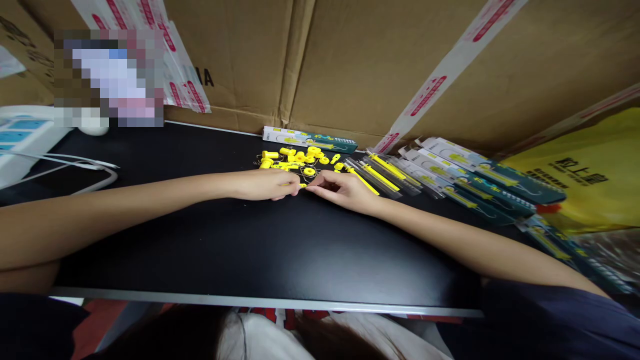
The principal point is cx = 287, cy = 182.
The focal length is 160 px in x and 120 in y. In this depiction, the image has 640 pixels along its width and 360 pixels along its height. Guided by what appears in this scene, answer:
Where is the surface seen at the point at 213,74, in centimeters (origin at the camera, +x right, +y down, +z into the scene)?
(-13.0, -25.3, 28.7)

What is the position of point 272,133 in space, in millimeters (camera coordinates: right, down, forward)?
(-33, -148, 364)

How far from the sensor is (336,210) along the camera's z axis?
0.26 m

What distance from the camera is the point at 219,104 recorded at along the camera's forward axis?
33.4 cm

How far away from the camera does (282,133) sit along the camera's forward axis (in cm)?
36.8

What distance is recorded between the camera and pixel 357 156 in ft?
1.33

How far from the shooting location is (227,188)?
181 millimetres

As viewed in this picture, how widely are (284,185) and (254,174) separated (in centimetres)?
4.9

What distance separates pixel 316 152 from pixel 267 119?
144 mm

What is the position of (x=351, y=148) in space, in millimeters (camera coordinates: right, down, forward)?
(154, -112, 391)

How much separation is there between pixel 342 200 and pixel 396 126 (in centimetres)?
27.7

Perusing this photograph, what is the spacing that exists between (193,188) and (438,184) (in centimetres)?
45.5

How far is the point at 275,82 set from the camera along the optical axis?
29.5cm

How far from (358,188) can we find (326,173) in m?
0.06

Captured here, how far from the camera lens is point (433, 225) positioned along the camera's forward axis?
0.22m

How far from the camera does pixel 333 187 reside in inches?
11.49

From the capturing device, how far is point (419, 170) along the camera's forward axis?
36.1 cm
